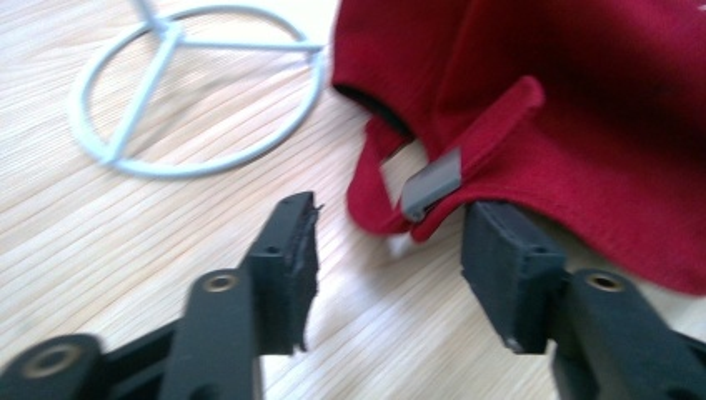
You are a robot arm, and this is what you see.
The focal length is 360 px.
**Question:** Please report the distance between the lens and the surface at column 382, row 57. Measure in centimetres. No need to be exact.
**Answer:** 16 centimetres

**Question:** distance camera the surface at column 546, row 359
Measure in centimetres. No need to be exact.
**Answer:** 13 centimetres

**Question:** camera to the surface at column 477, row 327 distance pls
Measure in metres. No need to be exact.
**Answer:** 0.13 metres

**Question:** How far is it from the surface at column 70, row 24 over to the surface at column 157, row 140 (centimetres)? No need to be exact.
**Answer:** 13 centimetres

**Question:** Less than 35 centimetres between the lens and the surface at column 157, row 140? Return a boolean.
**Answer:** true

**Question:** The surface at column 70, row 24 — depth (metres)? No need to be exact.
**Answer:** 0.24 metres

